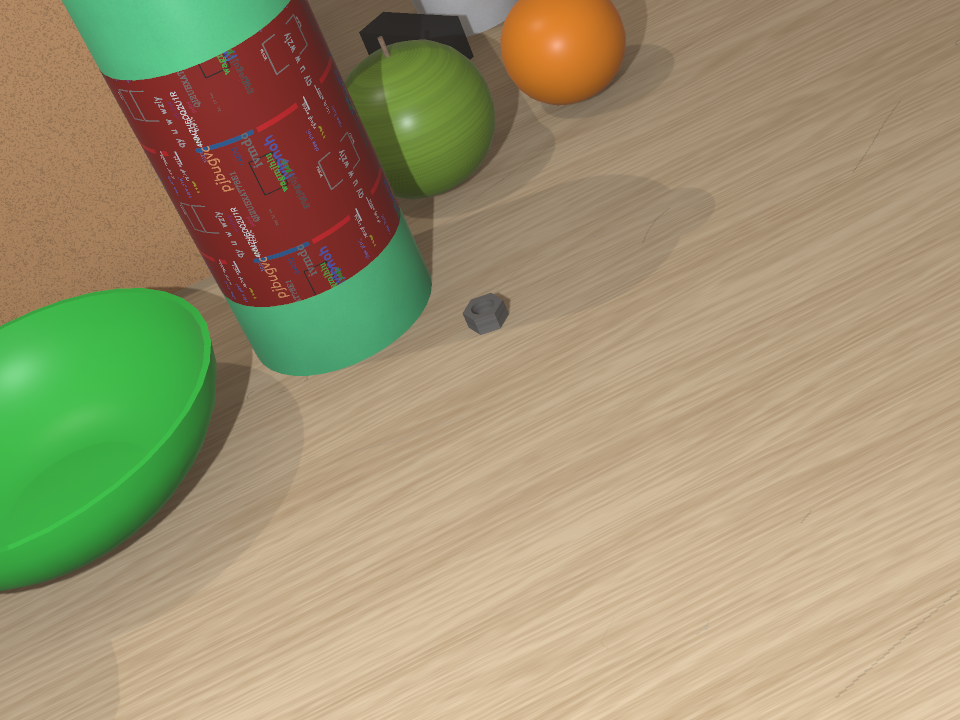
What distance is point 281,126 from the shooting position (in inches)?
25.05

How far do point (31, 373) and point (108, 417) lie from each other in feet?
0.143

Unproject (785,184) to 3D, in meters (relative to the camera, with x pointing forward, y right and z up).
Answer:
(0.696, 0.133, 0.076)

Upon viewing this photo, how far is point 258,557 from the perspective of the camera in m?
0.623

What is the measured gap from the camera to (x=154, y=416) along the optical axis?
71.1 centimetres

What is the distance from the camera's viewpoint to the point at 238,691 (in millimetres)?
570

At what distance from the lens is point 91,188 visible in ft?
2.508

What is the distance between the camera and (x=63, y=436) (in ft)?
2.382

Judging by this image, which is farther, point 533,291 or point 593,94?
point 593,94

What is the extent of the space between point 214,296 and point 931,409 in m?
0.371

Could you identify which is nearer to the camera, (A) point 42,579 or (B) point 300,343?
(A) point 42,579

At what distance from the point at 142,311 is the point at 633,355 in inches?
8.89

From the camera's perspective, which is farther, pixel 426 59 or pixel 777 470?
pixel 426 59

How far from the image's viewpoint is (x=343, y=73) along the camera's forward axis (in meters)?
0.934

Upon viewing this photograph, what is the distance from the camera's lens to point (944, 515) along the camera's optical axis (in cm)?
52.1

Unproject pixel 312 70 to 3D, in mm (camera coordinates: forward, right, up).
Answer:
(642, -67, 116)

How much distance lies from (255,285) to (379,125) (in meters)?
0.113
